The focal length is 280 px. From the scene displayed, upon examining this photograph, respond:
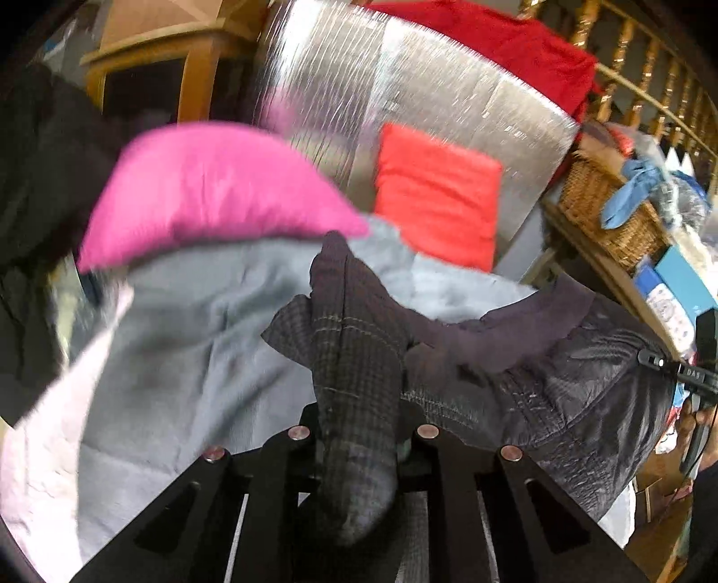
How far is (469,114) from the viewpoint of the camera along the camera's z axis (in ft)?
2.019

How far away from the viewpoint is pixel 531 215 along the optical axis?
87.6 cm

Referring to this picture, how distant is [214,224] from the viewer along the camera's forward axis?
0.914 ft

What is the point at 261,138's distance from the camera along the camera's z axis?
0.385 m

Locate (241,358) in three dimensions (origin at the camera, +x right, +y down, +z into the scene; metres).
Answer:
(-0.158, 0.069, 0.345)

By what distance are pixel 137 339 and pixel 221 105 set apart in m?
0.605

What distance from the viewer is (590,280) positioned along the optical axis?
2.762 ft

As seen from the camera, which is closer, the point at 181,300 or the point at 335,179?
the point at 181,300

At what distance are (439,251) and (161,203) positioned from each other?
63.3 centimetres

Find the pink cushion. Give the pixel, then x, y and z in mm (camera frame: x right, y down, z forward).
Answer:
(211, 193), at (-170, -133, 268)

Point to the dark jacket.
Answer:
(561, 381)

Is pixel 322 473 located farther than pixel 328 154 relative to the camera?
No

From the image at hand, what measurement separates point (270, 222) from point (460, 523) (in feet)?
1.145

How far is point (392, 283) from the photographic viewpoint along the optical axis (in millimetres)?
516

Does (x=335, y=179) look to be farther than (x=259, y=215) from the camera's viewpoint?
Yes

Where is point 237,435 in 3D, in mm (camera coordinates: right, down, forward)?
(-138, 146, 270)

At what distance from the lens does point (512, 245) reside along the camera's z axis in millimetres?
997

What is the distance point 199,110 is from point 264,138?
23.9 cm

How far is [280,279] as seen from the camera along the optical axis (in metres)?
0.410
